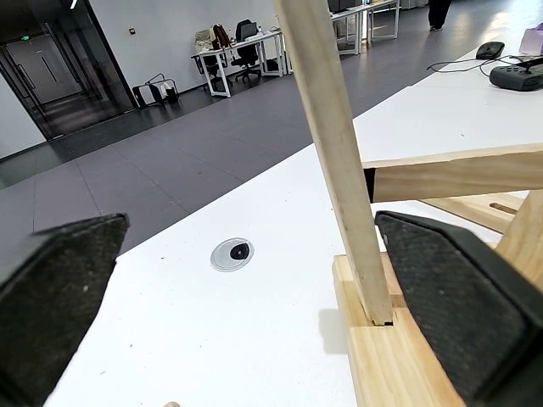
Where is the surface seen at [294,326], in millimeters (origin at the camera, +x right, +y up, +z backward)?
(25, -111, -257)

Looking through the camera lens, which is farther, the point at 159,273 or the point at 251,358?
the point at 159,273

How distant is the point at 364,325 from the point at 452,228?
0.555 feet

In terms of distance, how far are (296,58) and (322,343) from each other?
22.6cm

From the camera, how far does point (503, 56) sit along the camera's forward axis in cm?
79.0

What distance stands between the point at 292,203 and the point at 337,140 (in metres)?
0.32

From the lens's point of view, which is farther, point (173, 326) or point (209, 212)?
point (209, 212)

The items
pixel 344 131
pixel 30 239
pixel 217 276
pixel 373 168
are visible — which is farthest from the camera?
pixel 217 276

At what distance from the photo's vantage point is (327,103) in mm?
112

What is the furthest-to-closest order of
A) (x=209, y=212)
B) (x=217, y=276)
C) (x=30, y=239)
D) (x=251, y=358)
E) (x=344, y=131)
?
(x=209, y=212), (x=217, y=276), (x=251, y=358), (x=344, y=131), (x=30, y=239)

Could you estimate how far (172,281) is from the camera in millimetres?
352

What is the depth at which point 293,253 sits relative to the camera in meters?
0.35

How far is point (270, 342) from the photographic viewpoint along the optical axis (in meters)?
0.25

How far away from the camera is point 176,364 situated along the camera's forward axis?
25.4cm

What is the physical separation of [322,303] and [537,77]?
738 mm

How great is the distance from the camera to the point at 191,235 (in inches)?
16.76

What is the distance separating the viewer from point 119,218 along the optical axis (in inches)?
3.60

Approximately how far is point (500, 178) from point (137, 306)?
0.38 m

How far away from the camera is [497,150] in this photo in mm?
153

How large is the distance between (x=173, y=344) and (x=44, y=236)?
25.3cm

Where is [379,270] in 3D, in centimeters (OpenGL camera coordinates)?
(6.6, -3.4, -15.5)

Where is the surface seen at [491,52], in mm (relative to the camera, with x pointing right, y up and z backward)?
(673, 491, -766)

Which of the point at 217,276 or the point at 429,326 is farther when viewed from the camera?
the point at 217,276
